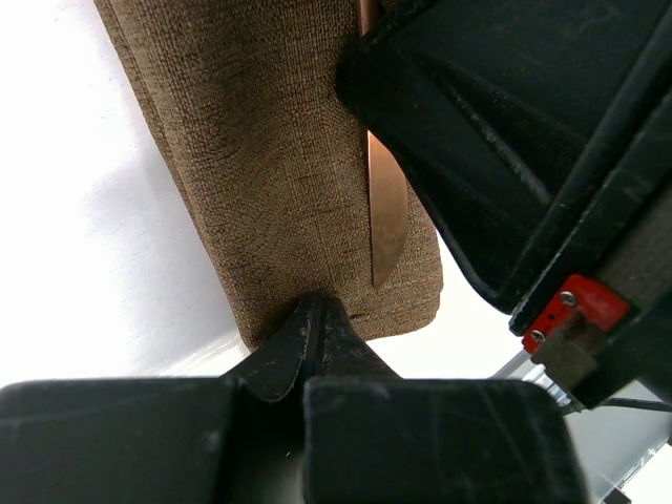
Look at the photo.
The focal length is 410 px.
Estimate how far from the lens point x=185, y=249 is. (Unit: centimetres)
12.4 cm
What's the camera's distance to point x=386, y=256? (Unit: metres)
0.141 m
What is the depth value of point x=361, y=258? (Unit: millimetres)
137 mm
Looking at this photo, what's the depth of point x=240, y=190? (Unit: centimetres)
10.7 cm
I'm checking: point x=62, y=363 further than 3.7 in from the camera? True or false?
true
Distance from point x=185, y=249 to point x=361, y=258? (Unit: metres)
0.056 m
